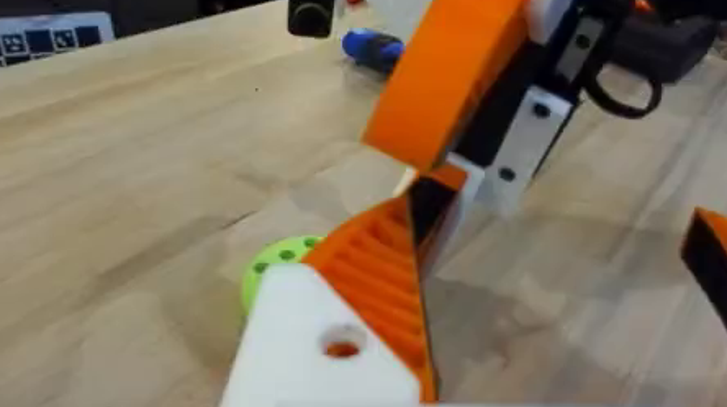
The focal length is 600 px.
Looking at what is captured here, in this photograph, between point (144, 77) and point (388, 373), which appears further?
point (144, 77)

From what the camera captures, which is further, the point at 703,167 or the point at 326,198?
the point at 703,167

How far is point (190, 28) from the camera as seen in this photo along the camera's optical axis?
0.706 m

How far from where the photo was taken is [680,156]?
588 mm

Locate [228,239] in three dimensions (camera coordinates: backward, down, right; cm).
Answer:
(-42.5, 2.5, -9.3)

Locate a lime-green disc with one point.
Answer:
[280,254]

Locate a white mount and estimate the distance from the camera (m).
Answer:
(305, 386), 0.095 m

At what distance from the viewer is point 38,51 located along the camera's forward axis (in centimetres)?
143.7

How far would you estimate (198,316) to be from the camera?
0.368 m

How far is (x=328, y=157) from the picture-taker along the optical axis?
51.9 centimetres

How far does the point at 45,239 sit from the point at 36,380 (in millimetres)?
115

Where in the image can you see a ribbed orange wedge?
(379, 281)

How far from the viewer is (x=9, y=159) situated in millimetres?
476

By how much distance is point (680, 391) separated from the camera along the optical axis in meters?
0.352

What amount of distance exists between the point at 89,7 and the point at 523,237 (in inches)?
117.59

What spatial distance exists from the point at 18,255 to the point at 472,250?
0.985ft

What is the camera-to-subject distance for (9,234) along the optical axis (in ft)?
1.347

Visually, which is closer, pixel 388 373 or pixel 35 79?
pixel 388 373

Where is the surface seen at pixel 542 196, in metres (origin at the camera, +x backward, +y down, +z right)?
(-0.506, -0.006, 0.156)

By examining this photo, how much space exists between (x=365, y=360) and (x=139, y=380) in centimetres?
26.7
